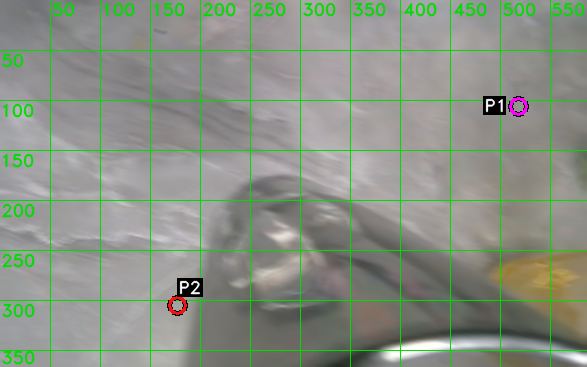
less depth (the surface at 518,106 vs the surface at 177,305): surface at 177,305
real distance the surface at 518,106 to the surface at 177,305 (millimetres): 266
